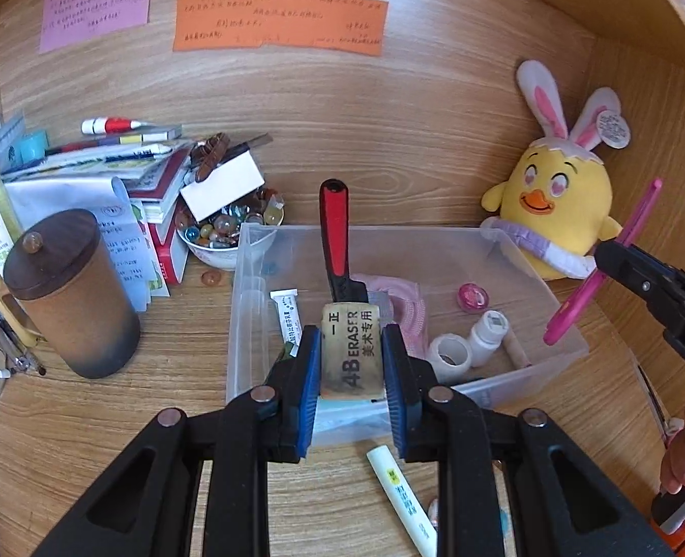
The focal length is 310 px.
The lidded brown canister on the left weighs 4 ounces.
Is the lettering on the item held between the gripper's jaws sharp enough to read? Yes, it's readable
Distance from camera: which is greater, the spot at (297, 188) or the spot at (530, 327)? the spot at (297, 188)
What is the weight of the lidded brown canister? 4 ounces
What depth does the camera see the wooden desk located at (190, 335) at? approx. 25.1 centimetres
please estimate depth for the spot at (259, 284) approx. 28.0 centimetres
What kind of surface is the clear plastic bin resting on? A wood-grain desktop
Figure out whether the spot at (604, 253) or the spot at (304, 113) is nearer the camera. the spot at (604, 253)
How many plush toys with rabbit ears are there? There is one plush toy with rabbit ears.
